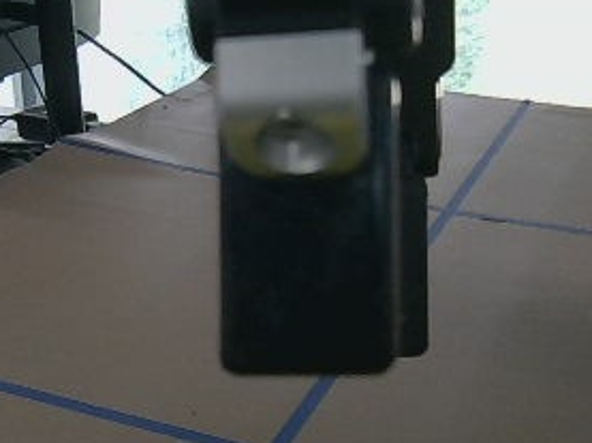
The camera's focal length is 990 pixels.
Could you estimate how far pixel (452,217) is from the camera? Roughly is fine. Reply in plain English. I'd estimate 86 centimetres.
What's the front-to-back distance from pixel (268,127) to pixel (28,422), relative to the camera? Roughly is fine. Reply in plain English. 44 centimetres.
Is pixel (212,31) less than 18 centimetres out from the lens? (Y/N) Y
